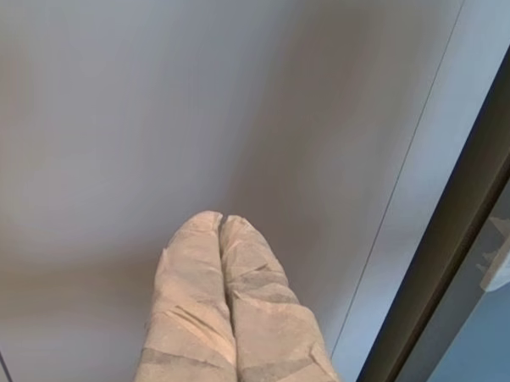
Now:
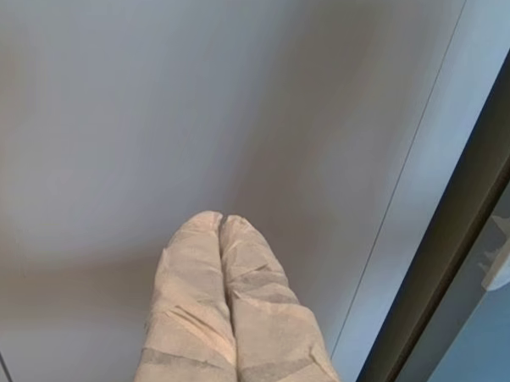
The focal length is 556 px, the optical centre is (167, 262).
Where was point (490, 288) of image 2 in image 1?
[488, 289]
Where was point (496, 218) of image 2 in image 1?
[494, 220]
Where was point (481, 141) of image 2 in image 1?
[479, 143]
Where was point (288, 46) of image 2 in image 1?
[287, 47]
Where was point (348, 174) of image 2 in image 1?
[347, 175]
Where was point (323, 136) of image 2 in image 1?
[322, 137]
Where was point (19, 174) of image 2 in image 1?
[19, 175]
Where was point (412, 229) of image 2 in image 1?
[410, 231]
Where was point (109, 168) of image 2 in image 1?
[110, 168]
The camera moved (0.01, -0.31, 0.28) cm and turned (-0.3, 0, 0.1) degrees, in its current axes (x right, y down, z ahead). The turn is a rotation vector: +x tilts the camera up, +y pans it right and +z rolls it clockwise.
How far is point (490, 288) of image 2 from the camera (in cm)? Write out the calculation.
Match in image 1: (488, 289)
Lens distortion: small
With the camera's turn undone = (488, 289) rotated by (0.3, 0, -0.1) degrees = (488, 286)
Parallax in x = 488 − 490 = -2 px, too small to triangulate
Estimated depth ≈ 64.5 cm
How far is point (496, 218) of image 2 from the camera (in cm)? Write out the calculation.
Match in image 1: (494, 220)
Lens distortion: small
With the camera's turn undone = (494, 220) rotated by (0.3, 0, -0.1) degrees = (494, 216)
Parallax in x = 494 − 496 = -2 px, too small to triangulate
Estimated depth ≈ 62.6 cm
